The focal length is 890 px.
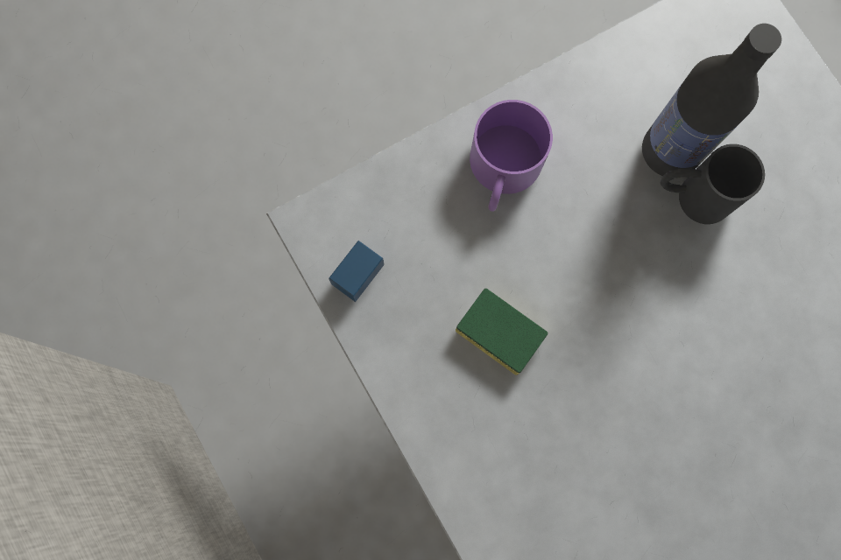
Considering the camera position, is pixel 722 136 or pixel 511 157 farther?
pixel 511 157

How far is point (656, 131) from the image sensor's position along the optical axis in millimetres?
1053

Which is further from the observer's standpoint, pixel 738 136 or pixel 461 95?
pixel 461 95

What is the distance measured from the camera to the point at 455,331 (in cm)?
106.6

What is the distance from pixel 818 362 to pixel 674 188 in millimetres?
271

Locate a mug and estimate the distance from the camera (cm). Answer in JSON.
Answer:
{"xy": [510, 147], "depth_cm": 111.4}

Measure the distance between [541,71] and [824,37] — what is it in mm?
1081

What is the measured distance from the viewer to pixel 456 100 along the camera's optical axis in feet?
6.149

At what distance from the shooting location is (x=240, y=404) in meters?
1.744

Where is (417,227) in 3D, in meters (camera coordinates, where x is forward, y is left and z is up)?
(1.097, 0.004, 0.065)

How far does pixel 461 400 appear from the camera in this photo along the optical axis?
1055mm

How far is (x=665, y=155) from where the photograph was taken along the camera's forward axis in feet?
3.476

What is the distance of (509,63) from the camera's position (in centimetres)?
189.2

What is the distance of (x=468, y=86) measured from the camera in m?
1.881

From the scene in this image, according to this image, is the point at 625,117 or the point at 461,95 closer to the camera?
the point at 625,117

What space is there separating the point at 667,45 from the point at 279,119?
3.089ft

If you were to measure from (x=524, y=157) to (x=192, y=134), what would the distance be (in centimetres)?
96.7

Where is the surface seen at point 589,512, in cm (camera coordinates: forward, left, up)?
(103.1, -19.5, -26.9)
